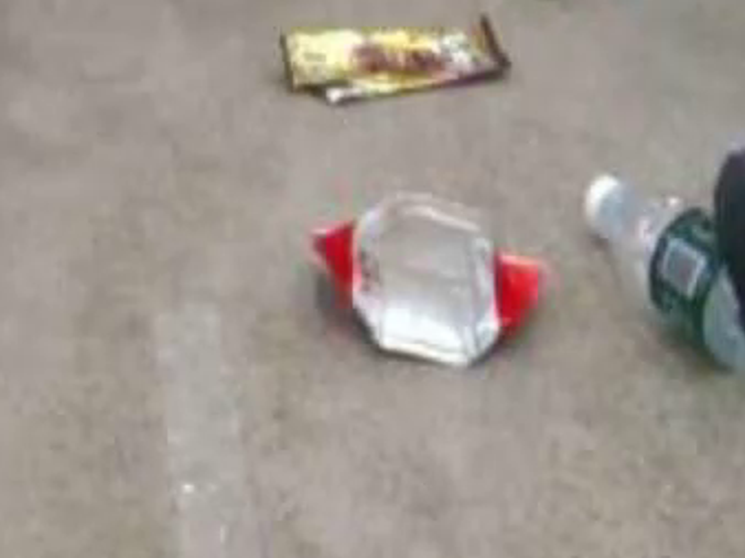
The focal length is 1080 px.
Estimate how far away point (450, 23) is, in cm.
109.5
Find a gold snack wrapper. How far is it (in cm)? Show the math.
Position in the image: (355, 67)
Opposite edges: (287, 70), (504, 52)
Span in the image = sqrt((504 - 287)**2 + (70 - 52)**2) = 218 px
True span ~ 20.9 cm
Depth = focal length * true span / span in the image = 1080 * 20.9 / 218 = 103.5 cm
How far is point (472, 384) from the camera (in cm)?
70.3
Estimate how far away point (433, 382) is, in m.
0.708
